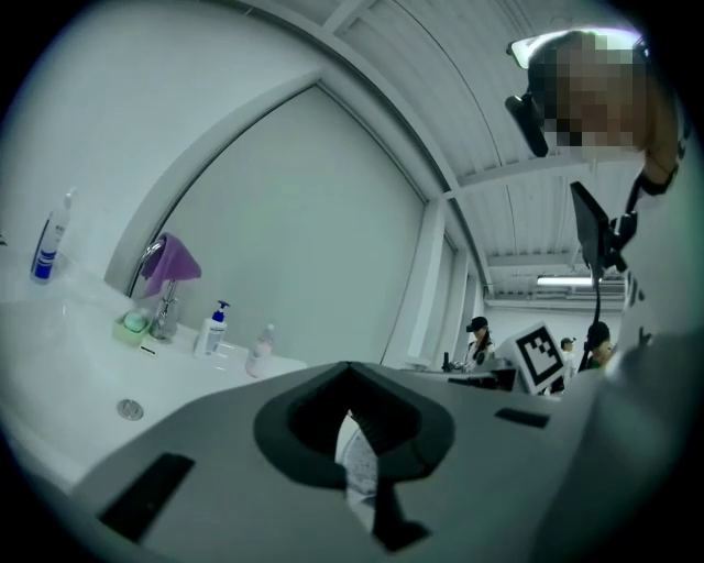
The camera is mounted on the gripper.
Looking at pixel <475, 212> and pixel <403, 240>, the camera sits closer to pixel <403, 240>.
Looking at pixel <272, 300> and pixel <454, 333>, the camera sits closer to pixel <272, 300>.
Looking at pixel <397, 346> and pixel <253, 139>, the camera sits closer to pixel <253, 139>.
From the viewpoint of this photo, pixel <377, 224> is 115.4 centimeters away.
